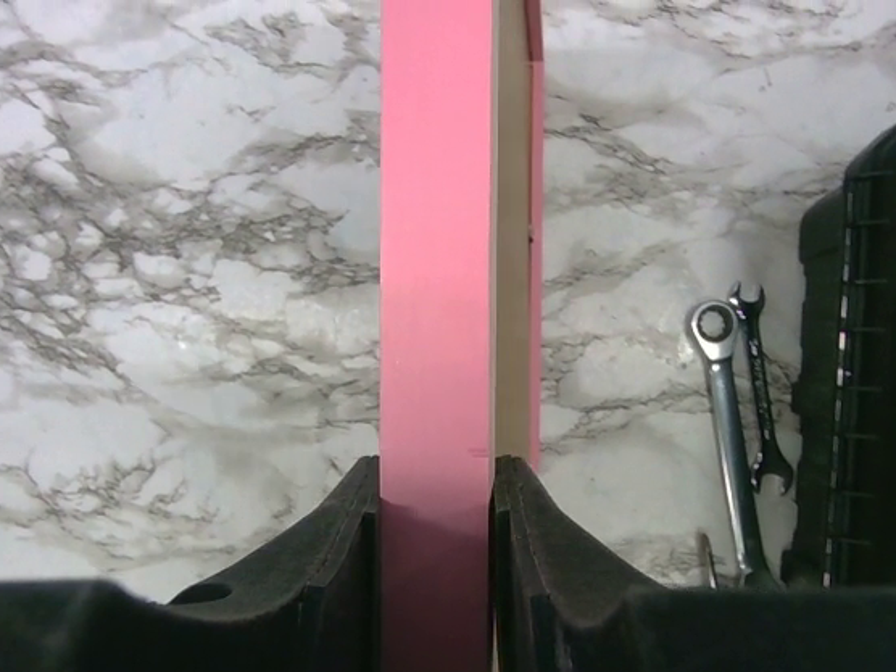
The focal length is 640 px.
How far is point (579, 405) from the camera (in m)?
0.45
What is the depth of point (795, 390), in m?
0.43
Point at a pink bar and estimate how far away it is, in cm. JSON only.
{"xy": [437, 44], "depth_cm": 10.9}
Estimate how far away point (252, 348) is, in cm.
44.9
